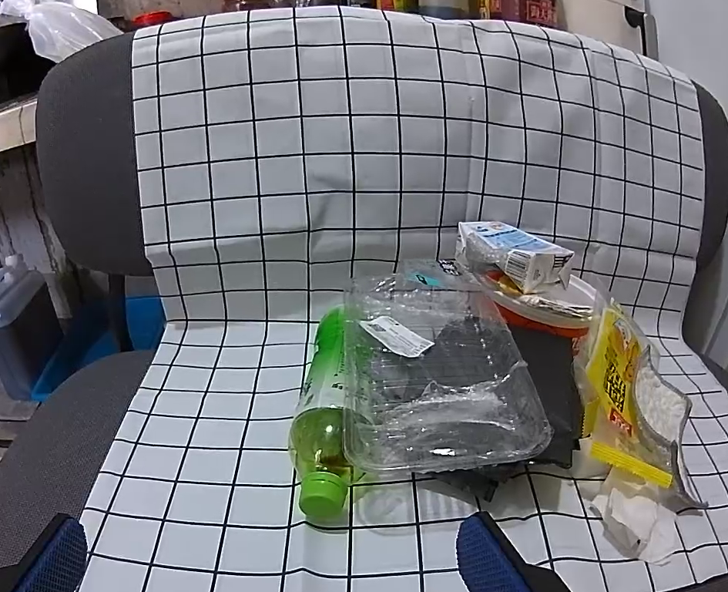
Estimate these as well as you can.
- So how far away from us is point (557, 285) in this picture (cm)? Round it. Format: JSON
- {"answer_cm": 43}
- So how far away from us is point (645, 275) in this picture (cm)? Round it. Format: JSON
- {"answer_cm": 54}
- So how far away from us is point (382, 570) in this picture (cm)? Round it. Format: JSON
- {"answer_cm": 27}
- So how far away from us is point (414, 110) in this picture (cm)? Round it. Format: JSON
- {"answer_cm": 45}
